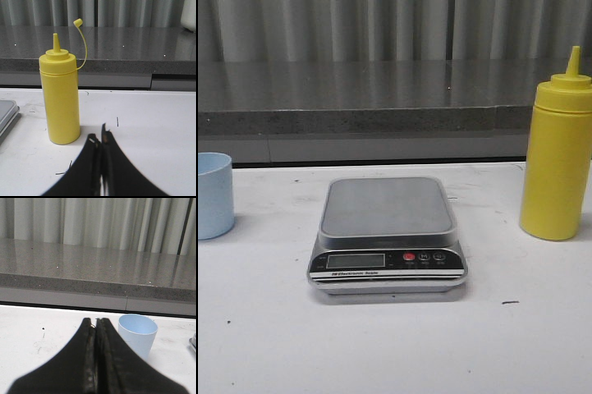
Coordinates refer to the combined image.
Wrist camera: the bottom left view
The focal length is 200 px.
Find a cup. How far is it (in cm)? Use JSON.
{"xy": [138, 334], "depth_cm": 35.6}
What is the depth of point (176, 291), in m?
0.577
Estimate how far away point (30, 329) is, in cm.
47.9
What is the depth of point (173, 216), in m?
1.151
